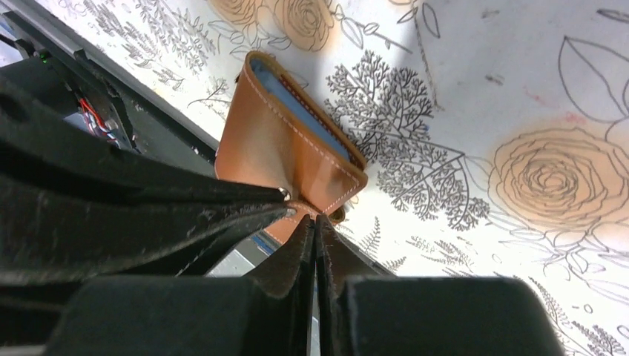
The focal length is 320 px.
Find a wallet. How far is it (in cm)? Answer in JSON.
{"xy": [287, 151], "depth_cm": 14.9}
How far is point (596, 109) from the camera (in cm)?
8.4
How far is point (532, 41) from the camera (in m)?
0.08
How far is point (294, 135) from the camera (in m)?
0.14
